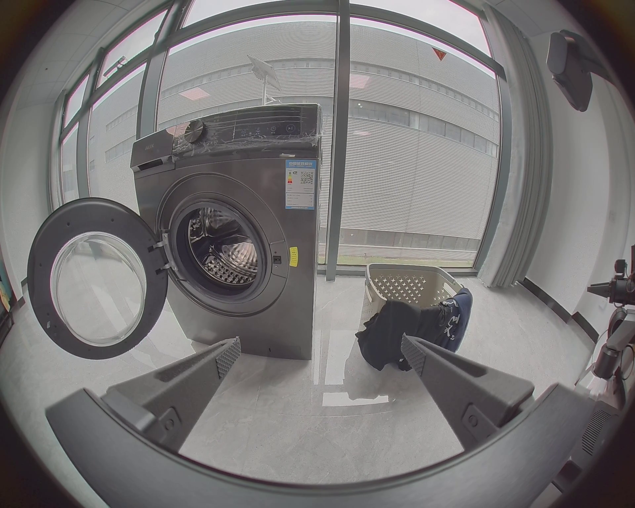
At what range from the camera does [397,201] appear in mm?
1123

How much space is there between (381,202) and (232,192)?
3.351ft

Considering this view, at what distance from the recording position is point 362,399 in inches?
19.08

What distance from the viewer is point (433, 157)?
97.7cm

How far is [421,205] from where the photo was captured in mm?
1130

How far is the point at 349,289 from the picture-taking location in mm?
1126

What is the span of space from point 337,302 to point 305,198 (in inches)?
30.13

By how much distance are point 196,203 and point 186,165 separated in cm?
10.5

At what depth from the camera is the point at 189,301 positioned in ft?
1.734

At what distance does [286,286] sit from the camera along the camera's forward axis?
47.1 cm

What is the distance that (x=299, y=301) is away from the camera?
493 mm

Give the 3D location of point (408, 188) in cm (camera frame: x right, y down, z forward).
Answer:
(65.1, -46.5, 107.8)

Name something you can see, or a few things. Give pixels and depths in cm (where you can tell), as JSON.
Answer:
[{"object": "door", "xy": [96, 278]}, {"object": "drum", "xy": [225, 248], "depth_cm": 75.4}]

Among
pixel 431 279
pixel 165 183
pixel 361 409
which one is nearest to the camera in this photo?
pixel 165 183

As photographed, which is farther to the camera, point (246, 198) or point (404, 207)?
point (404, 207)

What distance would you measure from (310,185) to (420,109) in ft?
3.912

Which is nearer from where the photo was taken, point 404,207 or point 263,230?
point 263,230

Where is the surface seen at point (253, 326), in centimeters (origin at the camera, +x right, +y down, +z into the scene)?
(-22.1, 25.4, 54.9)
